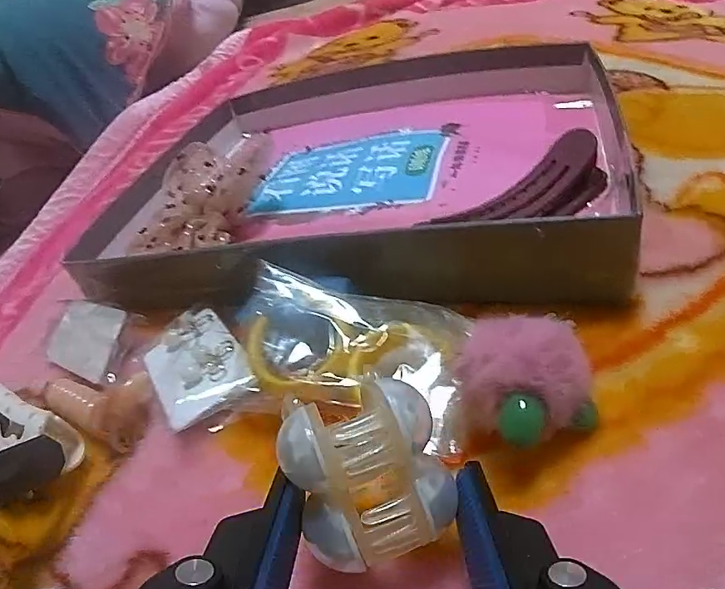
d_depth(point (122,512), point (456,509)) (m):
0.055
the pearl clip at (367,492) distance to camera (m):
0.109
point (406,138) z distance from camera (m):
0.319
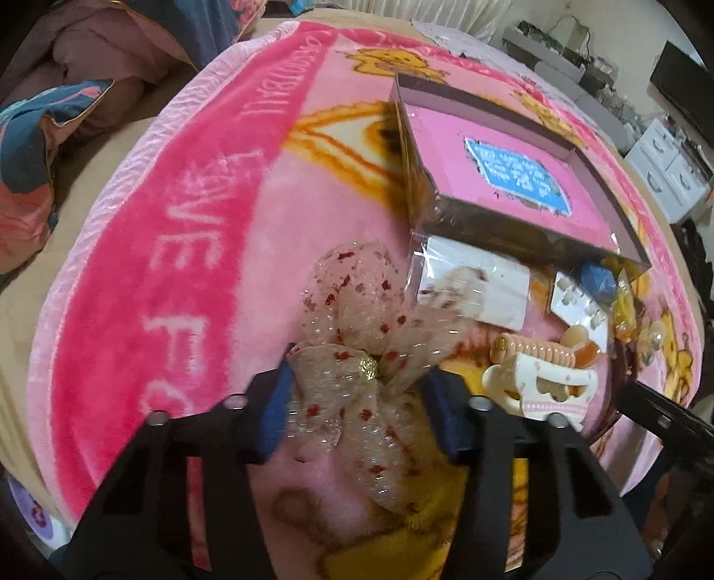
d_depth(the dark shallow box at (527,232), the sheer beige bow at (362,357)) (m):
0.044
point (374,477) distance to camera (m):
0.086
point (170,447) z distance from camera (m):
0.055
